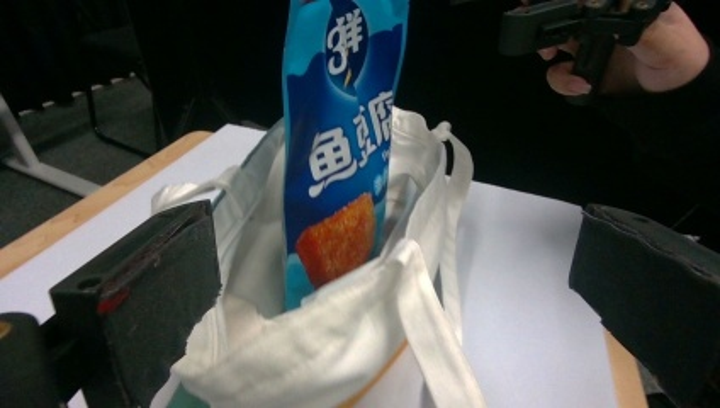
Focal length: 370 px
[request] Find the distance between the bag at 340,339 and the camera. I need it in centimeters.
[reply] 18.5 cm
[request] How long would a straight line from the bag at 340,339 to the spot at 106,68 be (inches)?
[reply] 100.5 in
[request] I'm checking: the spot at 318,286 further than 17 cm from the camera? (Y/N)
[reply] Y
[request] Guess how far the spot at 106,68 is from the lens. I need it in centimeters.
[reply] 210.4 cm
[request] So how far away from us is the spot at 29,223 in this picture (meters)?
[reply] 1.242 m
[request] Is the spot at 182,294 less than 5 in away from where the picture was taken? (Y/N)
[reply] Y
